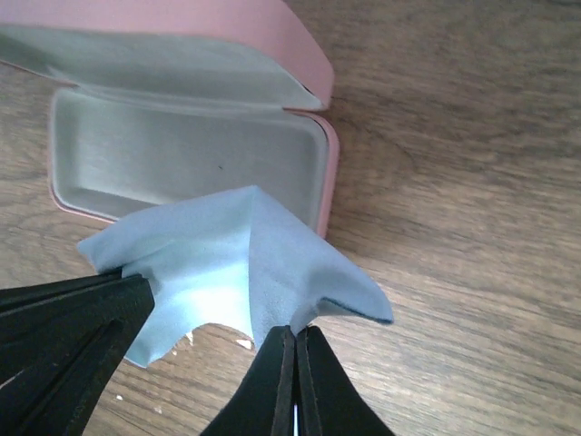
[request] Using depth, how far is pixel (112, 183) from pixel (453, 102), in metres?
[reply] 0.184 metres.
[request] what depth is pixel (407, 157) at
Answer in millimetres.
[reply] 144 millimetres.
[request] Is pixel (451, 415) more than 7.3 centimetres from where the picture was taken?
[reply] Yes.
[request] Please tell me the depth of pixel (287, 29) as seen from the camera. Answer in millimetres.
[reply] 85 millimetres.
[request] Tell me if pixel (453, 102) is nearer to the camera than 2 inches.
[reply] No.
